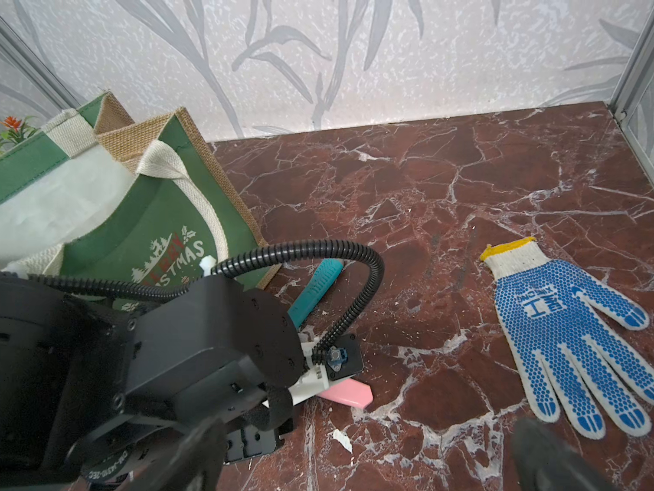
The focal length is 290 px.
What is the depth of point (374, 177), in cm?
53.4
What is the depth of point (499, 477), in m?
0.273
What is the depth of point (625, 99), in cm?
53.4
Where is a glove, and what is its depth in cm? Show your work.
Location: (571, 353)
Endpoints: (514, 357), (646, 314)
Span in the image = sqrt((646 - 514)**2 + (357 - 314)**2) = 139 px
Actual span ~ 14.9 cm
Distance = focal length * actual span / span in the image = 290 * 14.9 / 139 = 31.1 cm
